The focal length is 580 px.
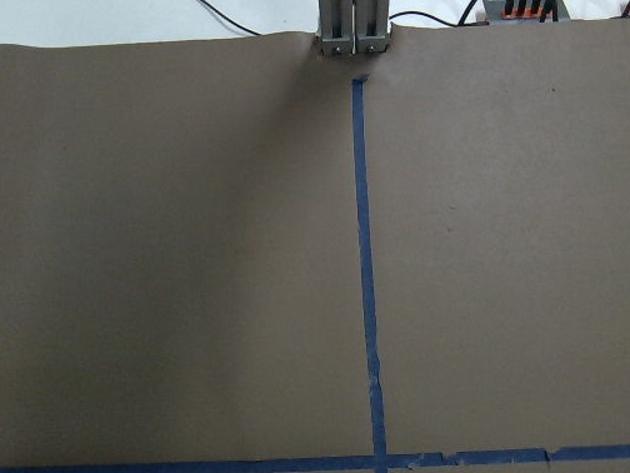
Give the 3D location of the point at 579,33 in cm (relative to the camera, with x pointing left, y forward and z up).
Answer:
(-25.9, 55.8, 19.9)

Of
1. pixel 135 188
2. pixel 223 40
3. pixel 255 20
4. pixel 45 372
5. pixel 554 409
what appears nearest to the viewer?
pixel 554 409

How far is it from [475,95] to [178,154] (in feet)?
0.93

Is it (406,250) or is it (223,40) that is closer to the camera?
(406,250)

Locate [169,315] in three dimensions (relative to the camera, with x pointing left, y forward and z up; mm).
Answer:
(122, 491, -67)

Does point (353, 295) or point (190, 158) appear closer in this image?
point (353, 295)

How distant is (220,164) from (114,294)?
0.15 metres

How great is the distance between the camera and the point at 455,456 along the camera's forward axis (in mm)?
439

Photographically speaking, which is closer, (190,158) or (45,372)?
(45,372)

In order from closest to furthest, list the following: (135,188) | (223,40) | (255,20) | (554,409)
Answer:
(554,409)
(135,188)
(223,40)
(255,20)

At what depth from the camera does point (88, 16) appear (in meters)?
0.73

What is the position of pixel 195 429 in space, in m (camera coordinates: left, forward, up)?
(0.094, 0.459, -0.153)

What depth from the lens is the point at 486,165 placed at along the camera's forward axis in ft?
1.70

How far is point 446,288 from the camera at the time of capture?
19.00 inches

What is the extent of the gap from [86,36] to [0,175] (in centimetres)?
25.6

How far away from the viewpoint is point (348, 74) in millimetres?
559

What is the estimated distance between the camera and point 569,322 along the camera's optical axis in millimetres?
466

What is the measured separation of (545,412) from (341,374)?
0.16 metres

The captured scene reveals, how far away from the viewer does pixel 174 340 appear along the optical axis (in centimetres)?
48.4

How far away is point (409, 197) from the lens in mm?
513

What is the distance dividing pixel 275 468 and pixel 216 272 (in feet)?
0.55

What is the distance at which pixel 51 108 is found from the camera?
1.866ft

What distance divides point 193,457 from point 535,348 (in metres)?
0.28
